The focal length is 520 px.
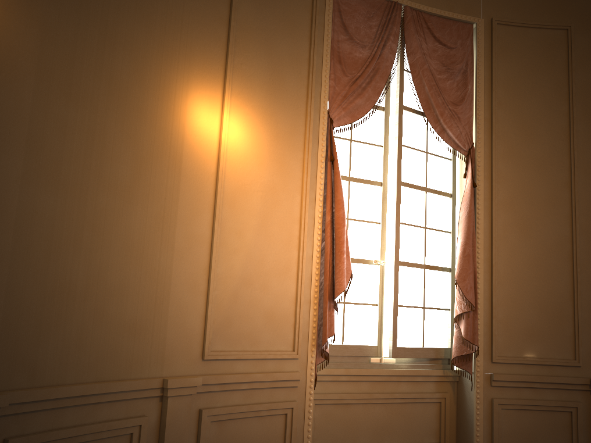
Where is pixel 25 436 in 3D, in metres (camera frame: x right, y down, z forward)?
(-1.06, 0.85, 2.04)

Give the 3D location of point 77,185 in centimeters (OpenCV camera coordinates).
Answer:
(-97, -16, 235)

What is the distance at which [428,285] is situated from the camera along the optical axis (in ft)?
13.1

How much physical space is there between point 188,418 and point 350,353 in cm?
140

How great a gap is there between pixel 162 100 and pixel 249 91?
67cm

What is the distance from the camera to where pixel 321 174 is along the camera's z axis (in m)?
3.56

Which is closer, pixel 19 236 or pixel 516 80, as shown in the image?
pixel 19 236

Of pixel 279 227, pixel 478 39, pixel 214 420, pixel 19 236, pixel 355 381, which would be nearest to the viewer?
pixel 19 236

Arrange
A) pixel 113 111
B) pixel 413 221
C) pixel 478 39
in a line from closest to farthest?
pixel 113 111 < pixel 413 221 < pixel 478 39

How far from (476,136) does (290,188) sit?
5.60 feet

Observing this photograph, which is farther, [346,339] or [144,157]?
[346,339]

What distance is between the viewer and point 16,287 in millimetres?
2069

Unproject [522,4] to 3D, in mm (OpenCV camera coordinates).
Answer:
(1918, -1837, 4374)

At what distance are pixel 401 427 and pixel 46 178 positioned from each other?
296 cm

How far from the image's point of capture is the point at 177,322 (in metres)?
2.74

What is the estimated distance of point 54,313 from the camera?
2.21m

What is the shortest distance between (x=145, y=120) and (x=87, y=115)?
34 cm

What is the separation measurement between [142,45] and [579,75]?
137 inches

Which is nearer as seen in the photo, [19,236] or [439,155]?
[19,236]

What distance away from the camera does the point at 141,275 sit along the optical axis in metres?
2.60

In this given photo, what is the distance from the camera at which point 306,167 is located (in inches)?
137

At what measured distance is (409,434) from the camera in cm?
378

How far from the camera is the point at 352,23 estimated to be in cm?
388
